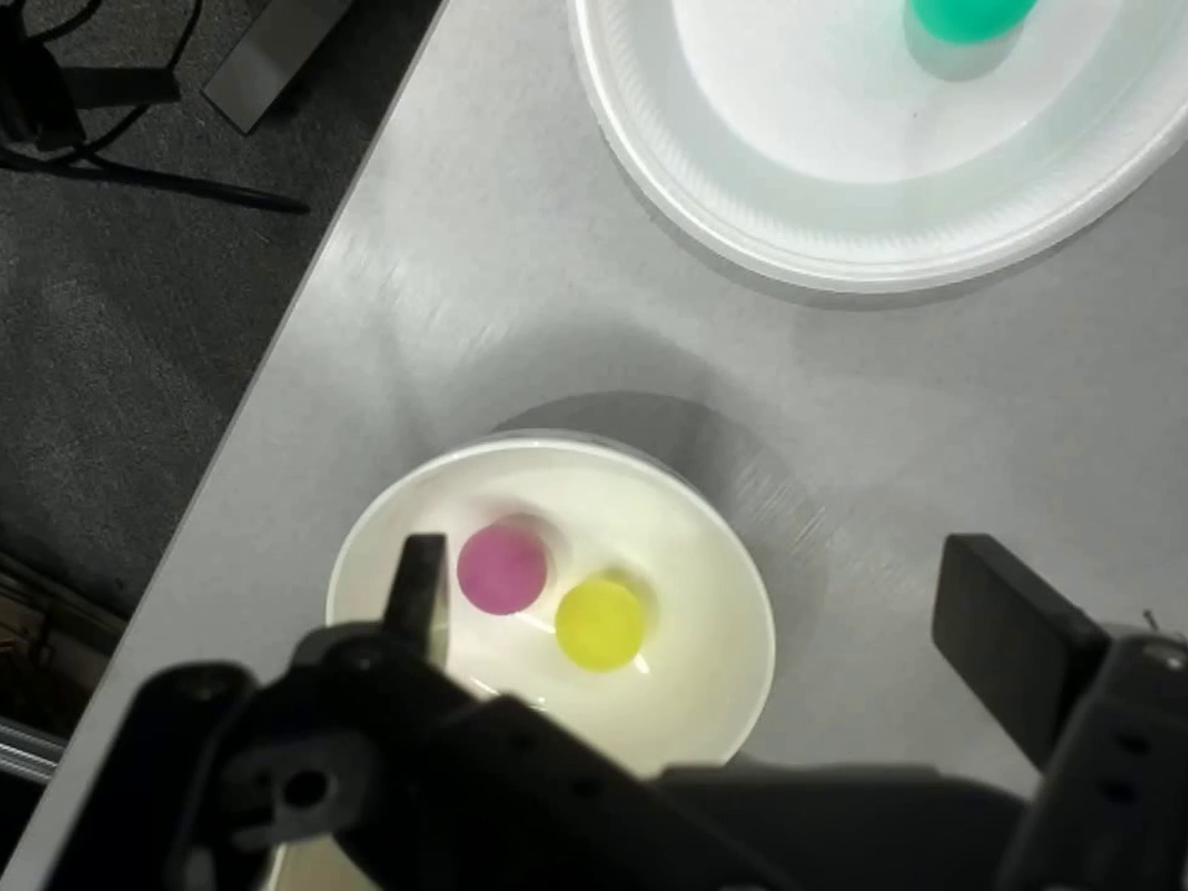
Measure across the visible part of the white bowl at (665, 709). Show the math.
True size ~ 16.3 cm
Edge pixels: (386, 490), (771, 678)
Size in pixels = sqrt((771 - 386)**2 + (678 - 490)**2) = 428 px
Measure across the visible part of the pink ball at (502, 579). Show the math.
True size ~ 4.0 cm
Edge pixels: (502, 525), (502, 614)
Size in pixels = 614 - 525 = 89 px
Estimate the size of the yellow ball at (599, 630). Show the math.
True size ~ 4.1 cm
Edge pixels: (599, 578), (599, 671)
Size in pixels = 671 - 578 = 93 px
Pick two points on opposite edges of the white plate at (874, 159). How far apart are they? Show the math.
True size ~ 19.0 cm
Edge pixels: (613, 146), (1177, 146)
Size in pixels = 1177 - 613 = 564 px
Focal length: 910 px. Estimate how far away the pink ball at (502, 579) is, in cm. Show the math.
Depth = focal length * true size / size in pixels = 910 * 4.0 / 89 = 40.9 cm
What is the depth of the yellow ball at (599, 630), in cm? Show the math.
Depth = focal length * true size / size in pixels = 910 * 4.1 / 93 = 40.1 cm
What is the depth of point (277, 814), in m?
0.11
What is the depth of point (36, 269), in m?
1.25
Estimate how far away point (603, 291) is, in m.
0.38
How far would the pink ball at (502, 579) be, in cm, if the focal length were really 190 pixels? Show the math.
Depth = focal length * true size / size in pixels = 190 * 4.0 / 89 = 8.5 cm
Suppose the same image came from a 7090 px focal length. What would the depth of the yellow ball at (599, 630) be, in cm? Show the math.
Depth = focal length * true size / size in pixels = 7090 * 4.1 / 93 = 312.6 cm
